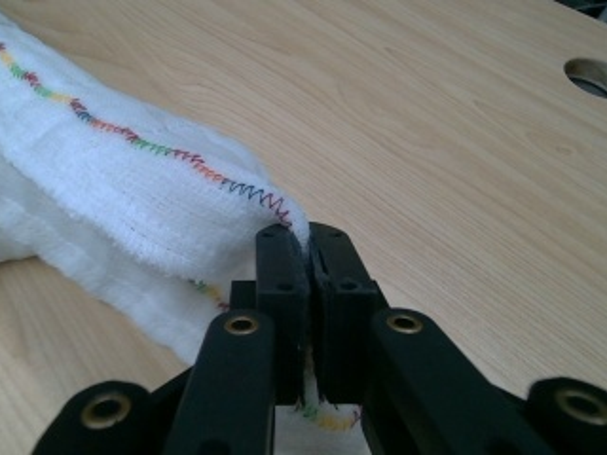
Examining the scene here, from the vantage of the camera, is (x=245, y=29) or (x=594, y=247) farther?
(x=245, y=29)

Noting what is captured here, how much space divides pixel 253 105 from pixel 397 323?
0.212 m

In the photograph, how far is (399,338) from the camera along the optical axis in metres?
0.068

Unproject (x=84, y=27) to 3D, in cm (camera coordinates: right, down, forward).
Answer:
(-15.8, -14.4, 28.2)

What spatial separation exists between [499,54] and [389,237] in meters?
0.207

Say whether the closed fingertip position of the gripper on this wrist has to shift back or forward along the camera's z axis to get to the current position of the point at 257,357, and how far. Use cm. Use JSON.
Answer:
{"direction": "back", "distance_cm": 5.1}

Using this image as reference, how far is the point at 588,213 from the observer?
0.244m

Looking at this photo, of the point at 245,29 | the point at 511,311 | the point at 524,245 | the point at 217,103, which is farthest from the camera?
the point at 245,29

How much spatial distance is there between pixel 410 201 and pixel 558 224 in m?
0.081

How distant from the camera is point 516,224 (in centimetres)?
23.2

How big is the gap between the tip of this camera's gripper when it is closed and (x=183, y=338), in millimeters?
80

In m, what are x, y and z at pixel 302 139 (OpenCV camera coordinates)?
(-0.001, -0.052, 0.246)

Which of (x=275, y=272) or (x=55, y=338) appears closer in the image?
(x=275, y=272)

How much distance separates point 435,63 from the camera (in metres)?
0.309

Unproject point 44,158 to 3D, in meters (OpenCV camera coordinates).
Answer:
(-0.092, -0.025, 0.137)

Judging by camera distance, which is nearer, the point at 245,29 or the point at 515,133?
the point at 515,133

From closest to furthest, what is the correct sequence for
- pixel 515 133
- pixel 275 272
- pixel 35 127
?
1. pixel 275 272
2. pixel 35 127
3. pixel 515 133

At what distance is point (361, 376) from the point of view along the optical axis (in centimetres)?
8.0

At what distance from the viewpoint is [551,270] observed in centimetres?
21.8

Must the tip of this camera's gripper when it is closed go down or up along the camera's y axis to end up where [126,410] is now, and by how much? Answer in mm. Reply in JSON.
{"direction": "down", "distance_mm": 18}

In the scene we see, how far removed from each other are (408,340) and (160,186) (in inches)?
3.59

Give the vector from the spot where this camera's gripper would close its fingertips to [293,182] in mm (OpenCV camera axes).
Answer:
(-4, -31, 113)

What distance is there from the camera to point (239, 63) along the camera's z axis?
0.280m

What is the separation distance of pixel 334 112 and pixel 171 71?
11.1 centimetres

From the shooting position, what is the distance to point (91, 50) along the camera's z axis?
0.268 m

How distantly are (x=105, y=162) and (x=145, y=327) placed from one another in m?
0.073

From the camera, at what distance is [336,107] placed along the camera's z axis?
26.7cm
